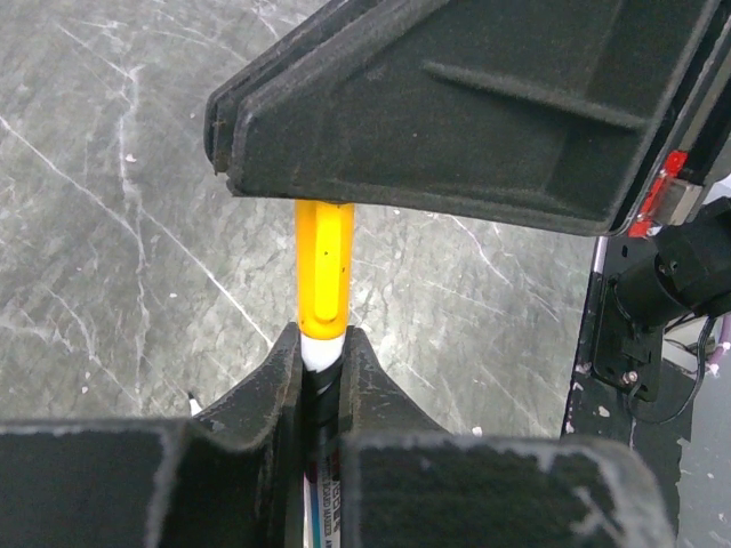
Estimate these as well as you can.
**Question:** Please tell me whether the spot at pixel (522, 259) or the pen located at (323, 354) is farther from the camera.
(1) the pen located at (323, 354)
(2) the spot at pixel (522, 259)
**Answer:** (2)

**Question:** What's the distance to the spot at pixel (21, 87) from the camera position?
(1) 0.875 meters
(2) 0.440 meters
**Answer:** (2)

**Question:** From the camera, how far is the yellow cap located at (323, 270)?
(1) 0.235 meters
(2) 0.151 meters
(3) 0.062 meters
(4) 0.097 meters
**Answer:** (4)

